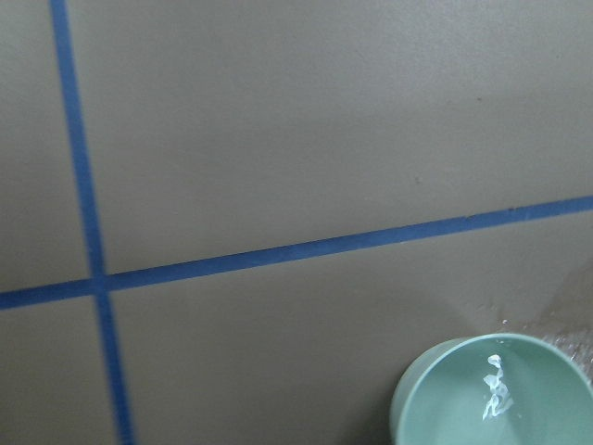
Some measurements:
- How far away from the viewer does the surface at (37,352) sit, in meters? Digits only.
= 0.282
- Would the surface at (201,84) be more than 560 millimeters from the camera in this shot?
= no
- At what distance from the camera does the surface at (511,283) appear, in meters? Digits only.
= 0.309
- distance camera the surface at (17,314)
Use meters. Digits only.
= 0.282
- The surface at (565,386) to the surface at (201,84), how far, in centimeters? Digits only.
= 32.3
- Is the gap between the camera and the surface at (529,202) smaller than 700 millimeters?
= yes
